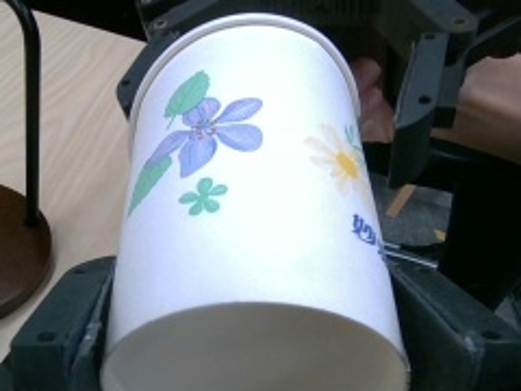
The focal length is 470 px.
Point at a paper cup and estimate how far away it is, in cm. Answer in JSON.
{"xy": [257, 368], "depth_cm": 7.1}
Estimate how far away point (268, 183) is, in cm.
7.2
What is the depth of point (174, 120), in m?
0.089
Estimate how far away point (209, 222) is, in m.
0.069
